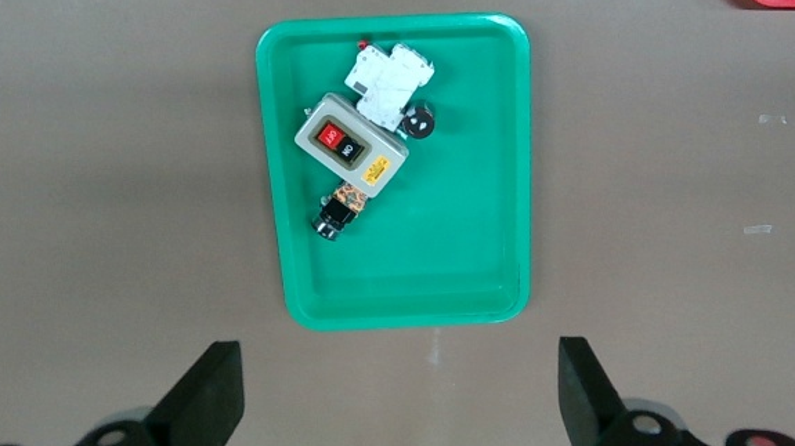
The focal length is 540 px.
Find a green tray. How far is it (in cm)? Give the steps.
Pixel: (437, 250)
Edges: (391, 16), (405, 325)
Size in the image = sqrt((405 - 391)^2 + (325 - 16)^2) = 309 px
Actual size ≈ 33.2 cm
Distance from the camera = focal length * actual size / size in the image = 540 * 33.2 / 309 = 58.0 cm
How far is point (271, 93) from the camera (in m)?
0.521
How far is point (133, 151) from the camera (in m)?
0.563
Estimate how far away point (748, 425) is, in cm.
66.8
